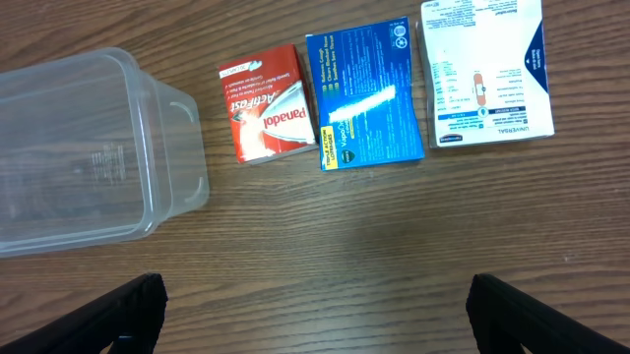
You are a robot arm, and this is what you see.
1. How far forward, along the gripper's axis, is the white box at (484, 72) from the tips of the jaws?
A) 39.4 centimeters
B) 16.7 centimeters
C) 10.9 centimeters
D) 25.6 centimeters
B)
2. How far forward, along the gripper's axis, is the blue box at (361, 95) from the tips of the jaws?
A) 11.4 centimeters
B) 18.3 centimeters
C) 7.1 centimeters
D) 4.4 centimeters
B)
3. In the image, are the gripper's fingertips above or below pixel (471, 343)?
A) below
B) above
B)
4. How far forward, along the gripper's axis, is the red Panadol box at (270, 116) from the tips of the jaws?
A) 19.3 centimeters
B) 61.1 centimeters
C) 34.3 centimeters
A)
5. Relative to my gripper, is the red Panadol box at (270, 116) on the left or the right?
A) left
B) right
A)
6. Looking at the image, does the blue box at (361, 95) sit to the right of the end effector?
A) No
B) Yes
B)
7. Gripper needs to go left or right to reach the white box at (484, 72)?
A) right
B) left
A)
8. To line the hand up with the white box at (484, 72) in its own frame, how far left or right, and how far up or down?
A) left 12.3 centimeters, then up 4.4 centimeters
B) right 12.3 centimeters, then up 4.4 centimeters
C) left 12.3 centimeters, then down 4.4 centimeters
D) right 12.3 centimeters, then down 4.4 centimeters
B)
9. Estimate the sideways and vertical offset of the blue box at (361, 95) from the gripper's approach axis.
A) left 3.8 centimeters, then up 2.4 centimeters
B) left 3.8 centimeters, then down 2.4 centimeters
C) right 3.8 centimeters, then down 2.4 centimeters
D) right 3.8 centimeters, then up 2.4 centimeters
D)
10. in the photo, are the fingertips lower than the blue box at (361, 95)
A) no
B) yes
B)
